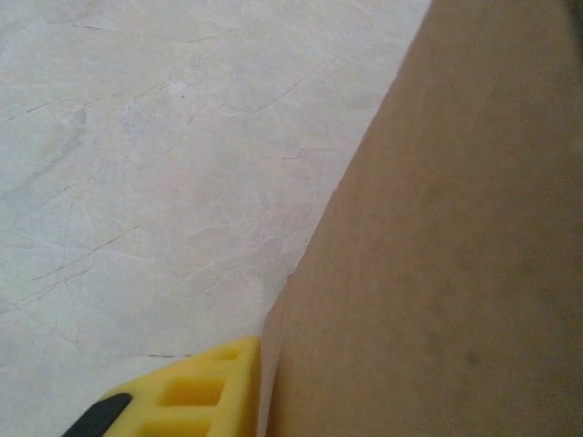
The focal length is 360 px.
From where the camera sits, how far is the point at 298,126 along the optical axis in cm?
21.8

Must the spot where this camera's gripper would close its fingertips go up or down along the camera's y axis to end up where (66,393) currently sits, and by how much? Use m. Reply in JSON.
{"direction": "down", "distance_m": 0.033}

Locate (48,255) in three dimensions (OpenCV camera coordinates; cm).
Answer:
(-10.7, 1.6, 15.9)

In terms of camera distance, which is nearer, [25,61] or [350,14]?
[25,61]

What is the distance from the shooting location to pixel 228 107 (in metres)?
0.215

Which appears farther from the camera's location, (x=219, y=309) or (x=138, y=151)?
(x=138, y=151)

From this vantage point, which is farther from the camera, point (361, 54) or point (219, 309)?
point (361, 54)

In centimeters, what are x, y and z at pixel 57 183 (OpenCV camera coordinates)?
(-11.2, -1.8, 17.4)

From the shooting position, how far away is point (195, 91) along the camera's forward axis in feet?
0.708

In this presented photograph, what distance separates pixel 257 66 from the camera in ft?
0.769

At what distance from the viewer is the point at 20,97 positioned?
0.192 meters

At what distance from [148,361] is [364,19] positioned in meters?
0.280

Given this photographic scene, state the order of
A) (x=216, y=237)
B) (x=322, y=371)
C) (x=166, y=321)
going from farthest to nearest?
(x=216, y=237) > (x=166, y=321) > (x=322, y=371)

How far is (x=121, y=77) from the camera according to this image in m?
0.210

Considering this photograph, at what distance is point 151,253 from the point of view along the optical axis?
16.8 centimetres

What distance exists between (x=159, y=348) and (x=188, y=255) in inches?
1.69

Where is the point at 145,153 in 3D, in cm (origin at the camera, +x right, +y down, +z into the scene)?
(-7.5, -3.6, 19.1)

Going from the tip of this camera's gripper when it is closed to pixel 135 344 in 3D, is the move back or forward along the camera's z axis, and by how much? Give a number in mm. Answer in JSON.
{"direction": "forward", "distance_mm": 57}

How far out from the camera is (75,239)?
0.164 metres

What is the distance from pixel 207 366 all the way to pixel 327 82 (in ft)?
0.694

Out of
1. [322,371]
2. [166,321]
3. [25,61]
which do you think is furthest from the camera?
[25,61]

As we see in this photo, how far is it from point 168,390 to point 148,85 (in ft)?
0.631

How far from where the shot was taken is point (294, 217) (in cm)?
19.0

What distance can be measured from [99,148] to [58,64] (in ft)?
0.219

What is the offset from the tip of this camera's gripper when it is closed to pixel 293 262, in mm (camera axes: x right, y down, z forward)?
(3, -14, 86)

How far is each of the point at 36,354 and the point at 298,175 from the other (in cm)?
14.6

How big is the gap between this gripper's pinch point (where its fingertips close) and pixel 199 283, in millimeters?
84
